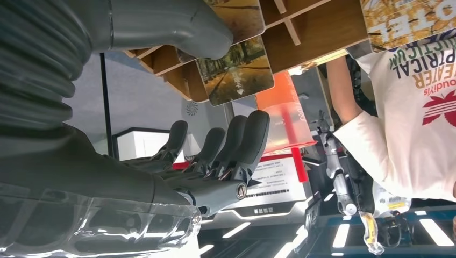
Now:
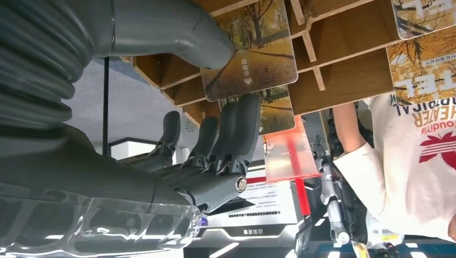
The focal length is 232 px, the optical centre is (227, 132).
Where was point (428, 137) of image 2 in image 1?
[431, 98]
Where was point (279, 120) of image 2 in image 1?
[259, 80]
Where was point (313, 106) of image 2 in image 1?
[291, 63]
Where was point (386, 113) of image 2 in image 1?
[386, 77]
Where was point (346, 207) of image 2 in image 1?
[352, 180]
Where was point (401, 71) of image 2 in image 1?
[374, 15]
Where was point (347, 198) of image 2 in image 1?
[353, 171]
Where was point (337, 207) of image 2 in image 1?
[343, 180]
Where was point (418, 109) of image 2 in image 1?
[418, 70]
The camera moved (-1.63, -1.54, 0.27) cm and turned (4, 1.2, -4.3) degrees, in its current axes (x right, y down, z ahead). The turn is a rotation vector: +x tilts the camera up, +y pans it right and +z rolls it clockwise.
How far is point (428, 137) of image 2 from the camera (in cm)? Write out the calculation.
In image 1: (431, 98)
Lens distortion: small
With the camera's turn undone = (431, 98) rotated by (-4, -1.2, 4.3) degrees = (423, 130)
Parallax in y = 130 - 137 = -7 px, too small to triangulate
Depth ~ 61.9 cm
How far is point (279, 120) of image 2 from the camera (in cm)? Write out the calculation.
In image 1: (259, 80)
Lens distortion: small
With the camera's turn undone = (259, 80) rotated by (-4, -1.2, 4.3) degrees = (257, 99)
Parallax in x = 257 - 279 = -22 px
Pixels from centre = 257 - 227 = 30 px
Depth = (focal length * move right - pixels from centre * move ahead) / parallax = (232 * (-1.63) - 30 * 0.27) / (-22) = (-378.16 - 8.1) / (-22) = -386.26 / (-22) = 17.6 cm
